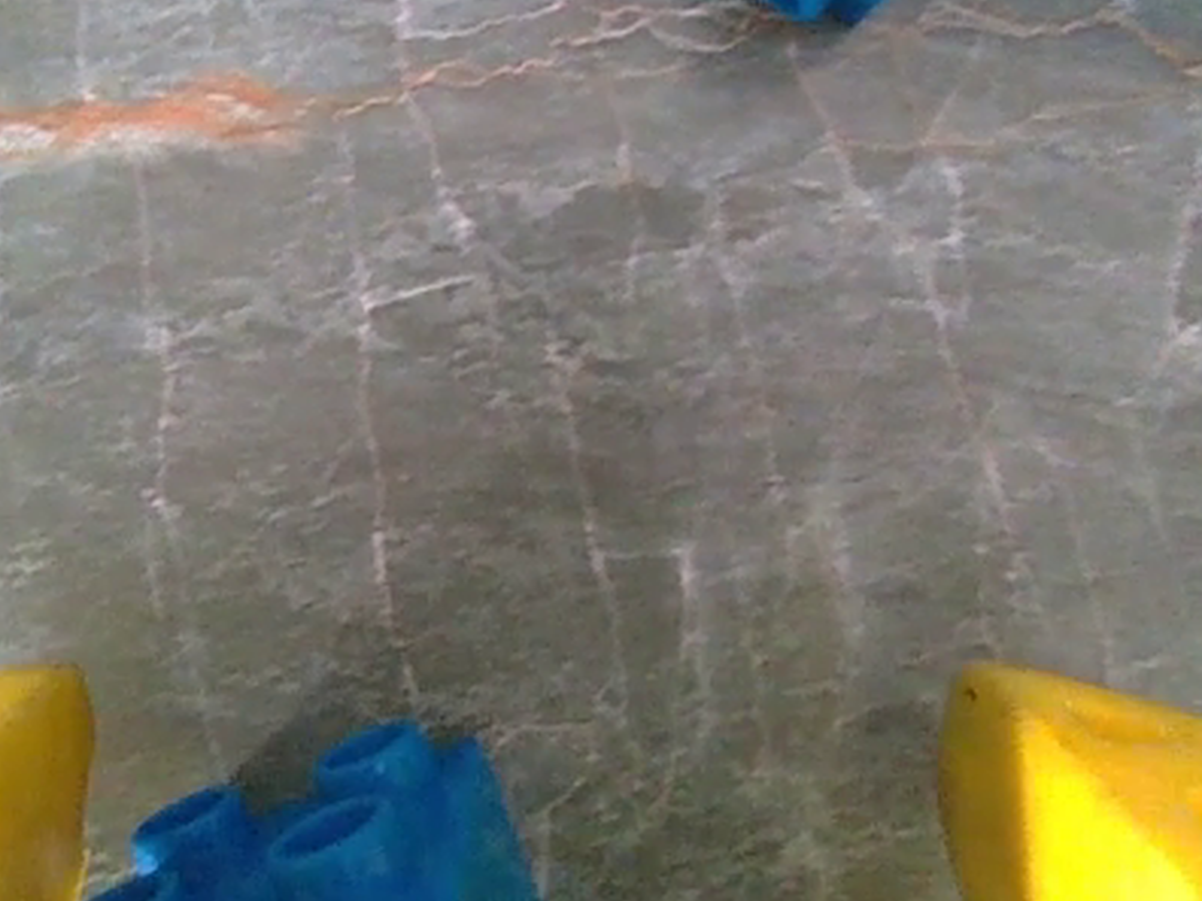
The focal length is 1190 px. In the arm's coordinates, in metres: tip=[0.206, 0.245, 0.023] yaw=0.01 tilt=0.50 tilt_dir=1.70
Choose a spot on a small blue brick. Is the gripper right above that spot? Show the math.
Small blue brick: at (305, 896)
Going straight down, the gripper lands at: (524, 689)
Gap right in the image ~ -0.013 m
Gap up in the image ~ -0.007 m
Image right, in the arm's axes = (cos(yaw), sin(yaw)) = (cos(0.01), sin(0.01)) = (1.000, 0.010)
Image up, in the arm's axes = (-sin(yaw), cos(yaw)) = (-0.010, 1.000)
Move = gap right * image right + gap up * image up = -0.013 * (1.000, 0.010) + (-0.007) * (-0.010, 1.000) = (-0.013, -0.007) m
New position = tip + move = (0.206, 0.245) + (-0.013, -0.007) = (0.193, 0.238) m
Length of the move = sqrt((-0.013)**2 + (-0.007)**2) = 0.015 m
Lined up (within 0.02 m)? 0.015 < 0.02, so yes
